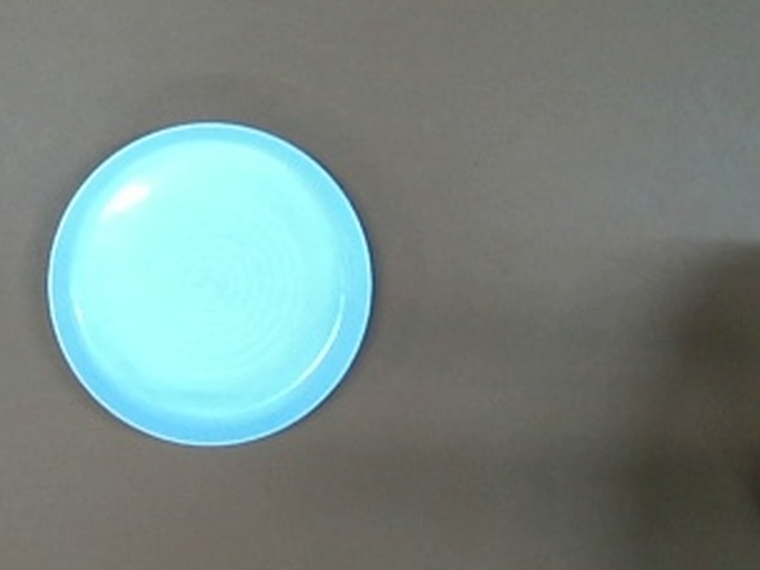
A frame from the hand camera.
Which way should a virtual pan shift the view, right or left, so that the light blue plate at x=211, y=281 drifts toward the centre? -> Left.
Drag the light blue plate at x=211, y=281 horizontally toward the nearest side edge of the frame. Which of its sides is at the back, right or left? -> Right.
